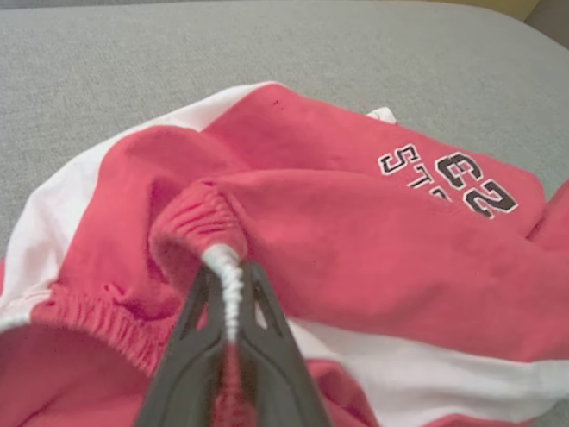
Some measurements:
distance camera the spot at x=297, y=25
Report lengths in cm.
Looks like 35.0 cm.
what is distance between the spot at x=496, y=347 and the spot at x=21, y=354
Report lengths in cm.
Looks like 15.3 cm.
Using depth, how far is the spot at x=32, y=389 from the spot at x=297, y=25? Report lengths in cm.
Around 32.2 cm, point to point.
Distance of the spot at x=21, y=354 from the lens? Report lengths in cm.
Its depth is about 11.5 cm.
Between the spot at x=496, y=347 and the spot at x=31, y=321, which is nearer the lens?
The closer one is the spot at x=31, y=321.
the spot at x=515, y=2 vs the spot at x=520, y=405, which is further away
The spot at x=515, y=2, I'd say.
